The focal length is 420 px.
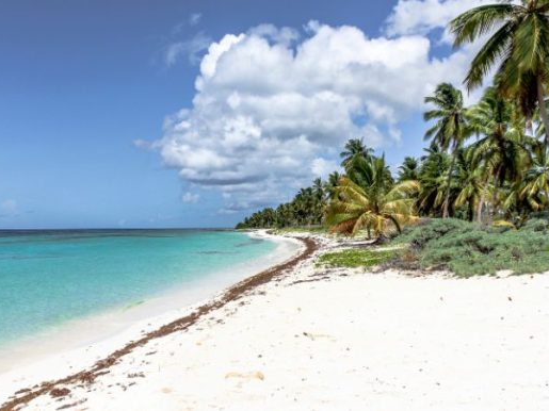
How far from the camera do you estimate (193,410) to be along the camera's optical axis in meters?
5.58

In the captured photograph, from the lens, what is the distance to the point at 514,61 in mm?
17296

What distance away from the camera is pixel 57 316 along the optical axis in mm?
15253

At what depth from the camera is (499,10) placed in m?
18.3

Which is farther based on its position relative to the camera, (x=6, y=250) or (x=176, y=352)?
(x=6, y=250)

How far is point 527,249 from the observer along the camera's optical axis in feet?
44.6

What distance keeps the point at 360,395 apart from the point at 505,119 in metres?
30.0

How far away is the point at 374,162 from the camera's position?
31.6 meters

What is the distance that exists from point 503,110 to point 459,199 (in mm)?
15775

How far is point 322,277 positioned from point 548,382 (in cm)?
1213

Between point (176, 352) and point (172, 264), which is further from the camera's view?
point (172, 264)

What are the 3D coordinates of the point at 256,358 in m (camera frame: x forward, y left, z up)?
(7.60, 0.33, -2.76)

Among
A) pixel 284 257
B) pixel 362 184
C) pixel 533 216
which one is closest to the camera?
pixel 533 216

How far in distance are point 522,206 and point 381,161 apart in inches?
1188

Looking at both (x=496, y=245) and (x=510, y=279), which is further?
(x=496, y=245)

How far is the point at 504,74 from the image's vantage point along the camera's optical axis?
18444mm

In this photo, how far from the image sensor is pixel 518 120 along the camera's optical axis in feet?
88.0

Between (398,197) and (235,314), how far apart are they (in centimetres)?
2086

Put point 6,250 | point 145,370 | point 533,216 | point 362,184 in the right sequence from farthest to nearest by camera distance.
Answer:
point 6,250 > point 362,184 > point 533,216 > point 145,370

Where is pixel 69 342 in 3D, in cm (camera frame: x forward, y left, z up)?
(1198, 589, -394)

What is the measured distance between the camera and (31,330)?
1335 cm

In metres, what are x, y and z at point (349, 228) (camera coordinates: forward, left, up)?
(30.40, -5.35, -1.65)

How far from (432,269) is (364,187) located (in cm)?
1674
